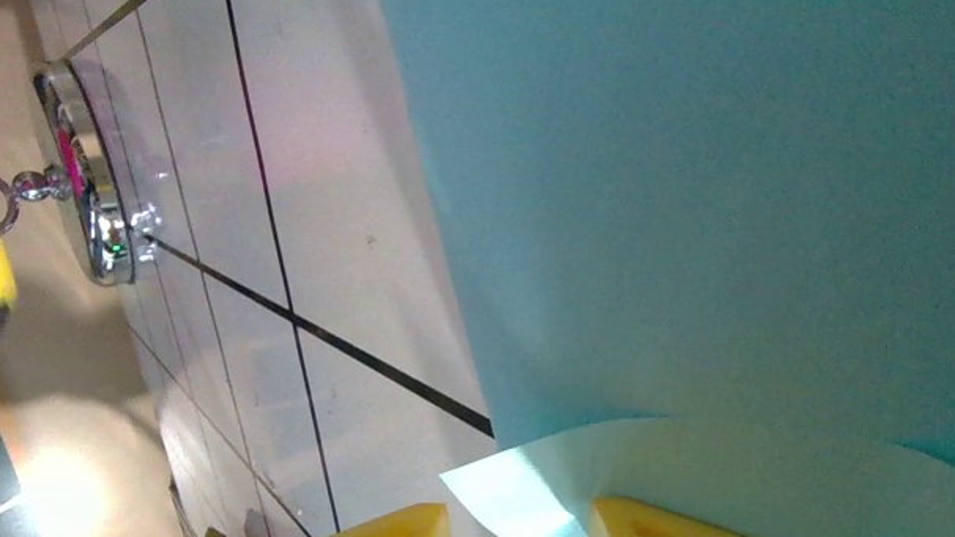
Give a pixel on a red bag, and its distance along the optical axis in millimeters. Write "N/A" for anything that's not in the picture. N/A
